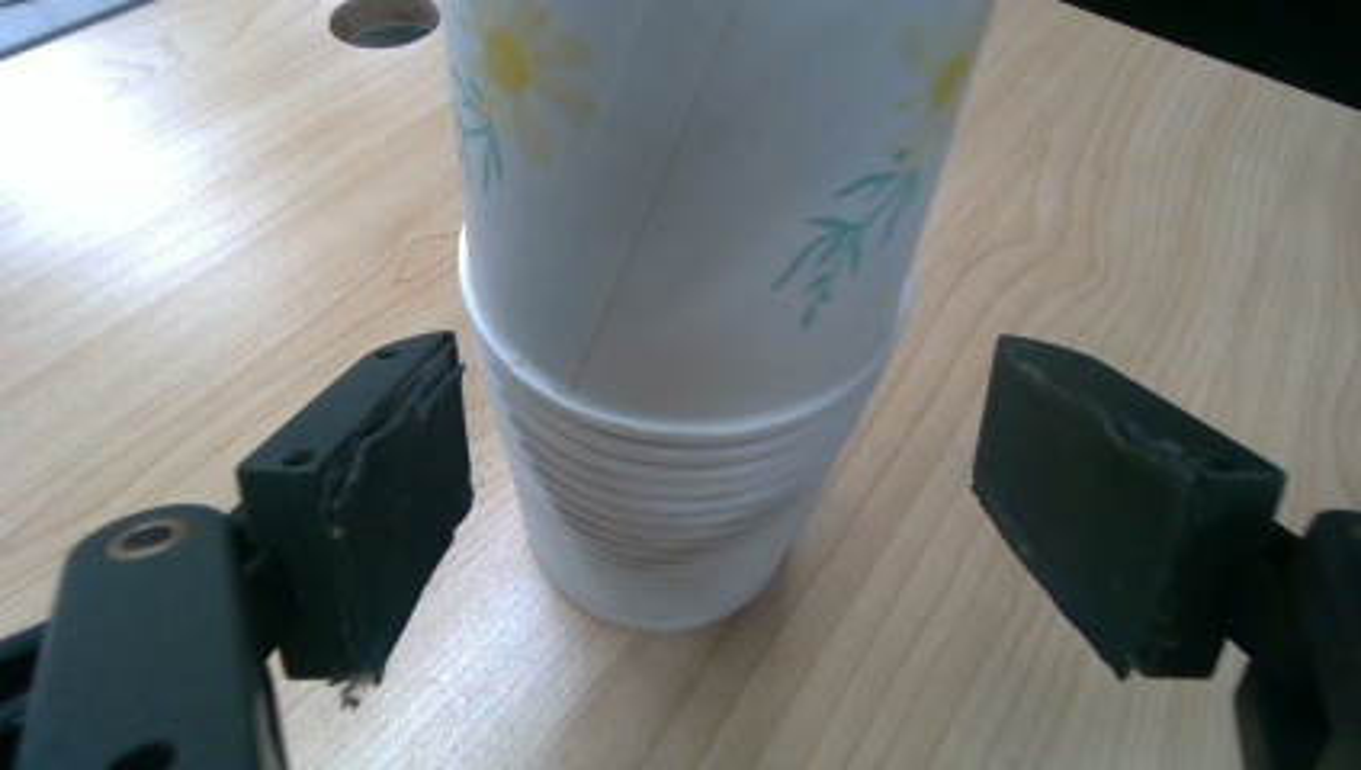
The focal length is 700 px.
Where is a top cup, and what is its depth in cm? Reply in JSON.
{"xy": [707, 136], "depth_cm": 5.8}
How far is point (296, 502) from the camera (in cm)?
6.7
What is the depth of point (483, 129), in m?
0.067
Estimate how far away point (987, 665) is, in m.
0.173
